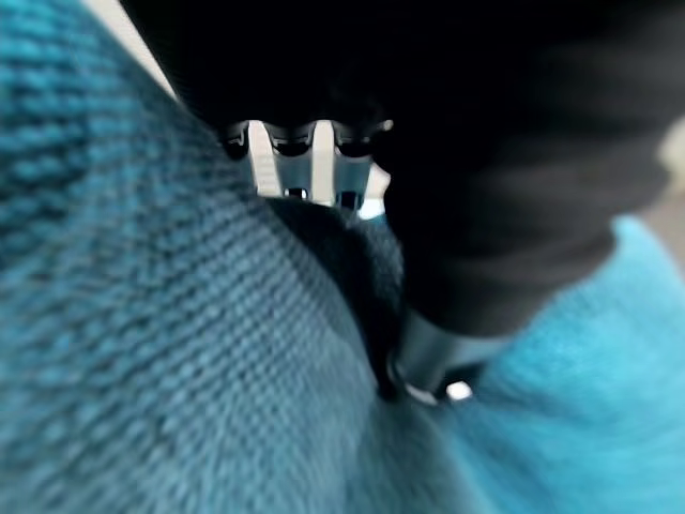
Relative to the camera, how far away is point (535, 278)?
0.209ft

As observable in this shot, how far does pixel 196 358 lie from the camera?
0.06 meters

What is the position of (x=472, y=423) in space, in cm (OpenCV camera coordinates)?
(3.3, 3.9, 9.0)

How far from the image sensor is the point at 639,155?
0.162 feet

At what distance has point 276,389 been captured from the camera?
6.8cm

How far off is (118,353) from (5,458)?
15 millimetres

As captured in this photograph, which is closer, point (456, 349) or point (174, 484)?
point (174, 484)

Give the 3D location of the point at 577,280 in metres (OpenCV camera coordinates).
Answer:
(0.044, 0.001, 0.065)

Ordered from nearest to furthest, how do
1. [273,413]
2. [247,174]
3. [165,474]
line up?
[165,474]
[273,413]
[247,174]

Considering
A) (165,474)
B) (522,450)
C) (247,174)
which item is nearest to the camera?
(165,474)

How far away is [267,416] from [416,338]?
39 mm

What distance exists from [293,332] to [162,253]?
3.3 centimetres

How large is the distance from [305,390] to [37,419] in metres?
0.05

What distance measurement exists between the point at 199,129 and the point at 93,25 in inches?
0.83

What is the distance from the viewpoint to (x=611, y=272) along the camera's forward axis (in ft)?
0.34

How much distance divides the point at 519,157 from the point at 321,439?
0.220 feet

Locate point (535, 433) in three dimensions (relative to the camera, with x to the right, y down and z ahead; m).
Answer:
(0.049, 0.042, 0.089)

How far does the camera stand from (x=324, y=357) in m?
0.08

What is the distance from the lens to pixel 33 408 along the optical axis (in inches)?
1.43

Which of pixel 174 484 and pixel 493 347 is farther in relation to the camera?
pixel 493 347

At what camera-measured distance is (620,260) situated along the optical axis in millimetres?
103

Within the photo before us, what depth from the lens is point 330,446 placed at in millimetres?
77

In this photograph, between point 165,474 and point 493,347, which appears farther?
point 493,347
